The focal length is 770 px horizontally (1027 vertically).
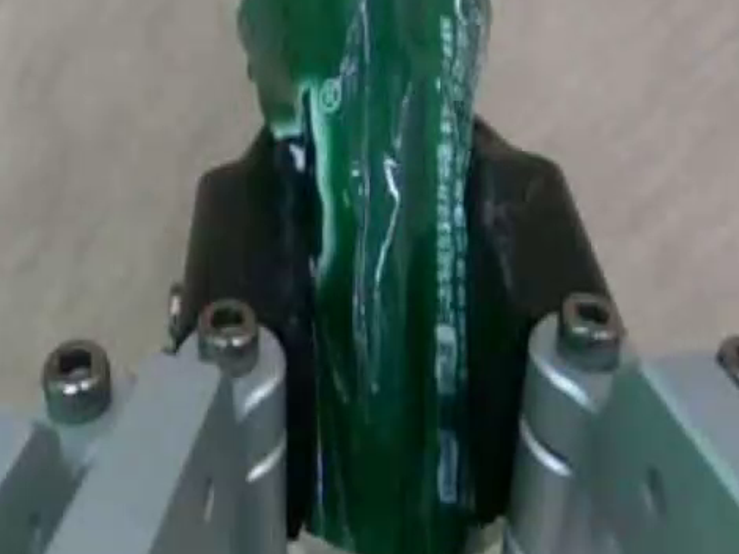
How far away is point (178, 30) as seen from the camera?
0.562ft

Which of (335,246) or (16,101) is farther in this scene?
(16,101)

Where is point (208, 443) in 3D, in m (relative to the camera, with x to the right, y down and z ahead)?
(-0.016, 0.012, 0.077)

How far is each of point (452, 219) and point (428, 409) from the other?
0.064 ft

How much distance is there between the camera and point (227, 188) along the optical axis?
109mm

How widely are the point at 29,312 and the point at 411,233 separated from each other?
0.324 ft

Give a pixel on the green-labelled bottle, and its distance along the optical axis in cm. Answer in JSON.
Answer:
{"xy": [378, 52], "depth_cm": 10.5}

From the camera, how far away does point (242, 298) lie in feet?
0.315

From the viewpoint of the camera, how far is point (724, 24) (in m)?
0.186

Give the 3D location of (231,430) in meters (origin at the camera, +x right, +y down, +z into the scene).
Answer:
(-0.015, 0.012, 0.083)

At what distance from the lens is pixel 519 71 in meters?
0.180

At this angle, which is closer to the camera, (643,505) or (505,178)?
(643,505)

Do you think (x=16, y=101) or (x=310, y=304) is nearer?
(x=310, y=304)

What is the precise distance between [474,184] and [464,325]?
16mm

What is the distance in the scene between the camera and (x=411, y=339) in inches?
4.04

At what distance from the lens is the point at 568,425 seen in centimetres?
9.2

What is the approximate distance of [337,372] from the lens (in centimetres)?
10.3

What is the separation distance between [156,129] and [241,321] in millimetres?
89
